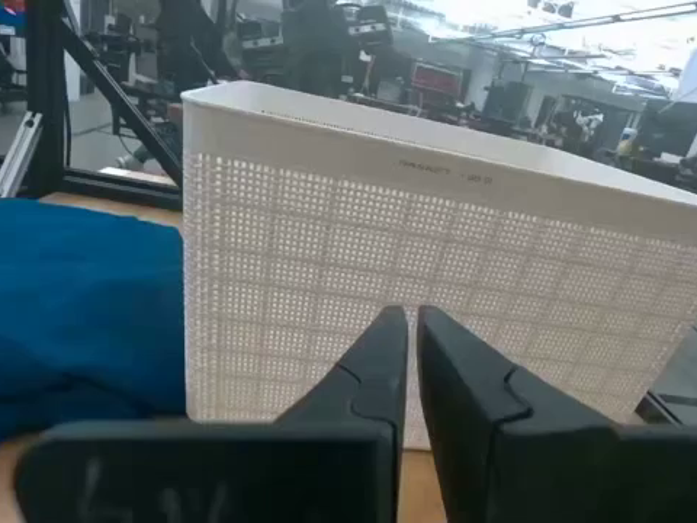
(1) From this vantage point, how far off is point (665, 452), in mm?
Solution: 34 millimeters.
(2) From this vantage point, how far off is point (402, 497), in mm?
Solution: 304 millimeters.
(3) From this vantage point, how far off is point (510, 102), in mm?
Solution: 4419 millimeters.
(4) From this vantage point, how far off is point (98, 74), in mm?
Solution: 662 millimeters.
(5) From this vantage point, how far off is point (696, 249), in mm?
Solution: 283 millimeters.
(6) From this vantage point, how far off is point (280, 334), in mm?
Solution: 291 millimeters.
